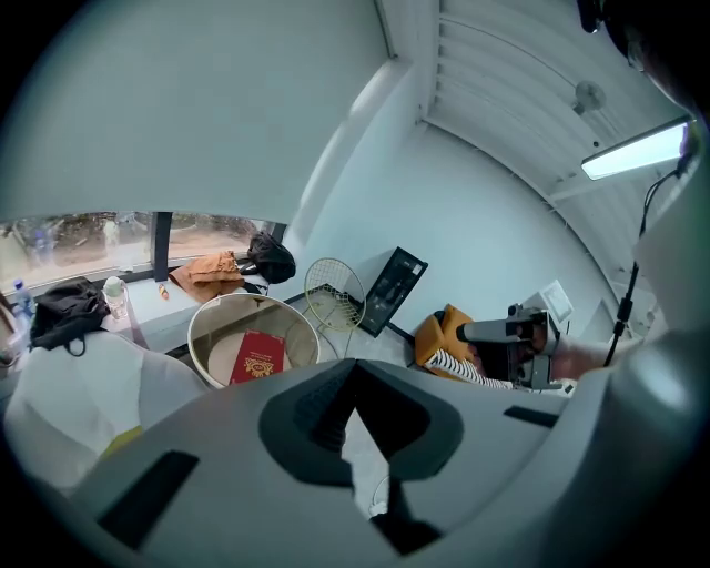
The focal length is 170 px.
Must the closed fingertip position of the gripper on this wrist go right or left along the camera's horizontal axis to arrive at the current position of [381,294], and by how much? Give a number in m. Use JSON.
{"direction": "right", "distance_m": 0.279}

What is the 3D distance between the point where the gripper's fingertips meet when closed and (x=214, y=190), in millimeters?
971

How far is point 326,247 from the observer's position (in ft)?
5.627

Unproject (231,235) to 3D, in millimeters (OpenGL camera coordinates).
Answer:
(-934, 345, -1069)

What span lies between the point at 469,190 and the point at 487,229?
1.740 feet

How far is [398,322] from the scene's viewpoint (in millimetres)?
2209

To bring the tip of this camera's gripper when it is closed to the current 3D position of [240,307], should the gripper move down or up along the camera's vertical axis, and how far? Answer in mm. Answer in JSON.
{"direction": "down", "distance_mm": 98}

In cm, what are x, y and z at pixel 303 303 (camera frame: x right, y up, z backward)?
(-57.5, -24.7, -180.1)

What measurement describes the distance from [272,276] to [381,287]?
1.119 metres

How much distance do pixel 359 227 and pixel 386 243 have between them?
0.402 meters

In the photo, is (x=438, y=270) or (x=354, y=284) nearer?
(x=438, y=270)

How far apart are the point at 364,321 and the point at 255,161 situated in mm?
1765

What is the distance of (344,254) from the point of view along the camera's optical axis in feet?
7.348

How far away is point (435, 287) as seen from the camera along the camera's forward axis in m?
2.010

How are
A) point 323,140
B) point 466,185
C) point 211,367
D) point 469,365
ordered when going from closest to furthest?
point 211,367 → point 323,140 → point 469,365 → point 466,185

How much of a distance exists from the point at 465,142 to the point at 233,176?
8.405 ft

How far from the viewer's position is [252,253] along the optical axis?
99.3cm

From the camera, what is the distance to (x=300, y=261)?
1361 mm

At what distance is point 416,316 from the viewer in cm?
213.6

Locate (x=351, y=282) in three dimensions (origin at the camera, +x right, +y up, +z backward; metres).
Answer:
(-0.054, -0.014, -2.293)

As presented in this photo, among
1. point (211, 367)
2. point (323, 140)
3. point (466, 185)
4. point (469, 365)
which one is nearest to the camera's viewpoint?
point (211, 367)

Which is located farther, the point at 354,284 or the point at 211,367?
the point at 354,284

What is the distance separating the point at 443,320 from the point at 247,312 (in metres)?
2.026

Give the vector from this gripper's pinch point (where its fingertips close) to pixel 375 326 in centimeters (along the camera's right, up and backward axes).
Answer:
(23.1, -47.8, -178.7)

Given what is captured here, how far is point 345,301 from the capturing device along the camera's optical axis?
2281 millimetres

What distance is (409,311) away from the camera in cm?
214.5

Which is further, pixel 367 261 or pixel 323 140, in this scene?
pixel 367 261
